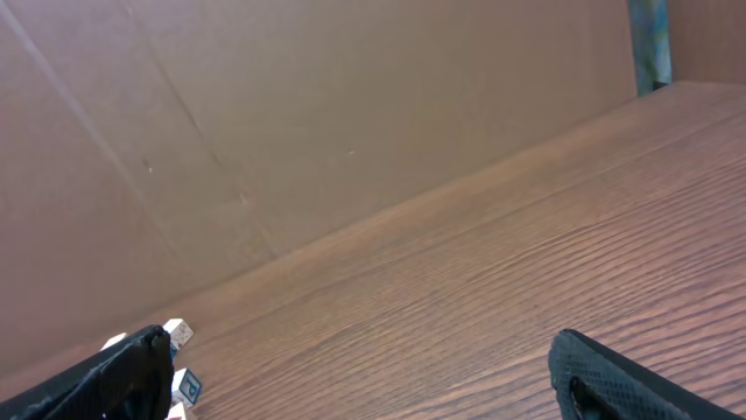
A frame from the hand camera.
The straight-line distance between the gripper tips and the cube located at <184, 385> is 39.6 cm.
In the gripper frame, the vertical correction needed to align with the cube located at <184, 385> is 26.7 cm down.
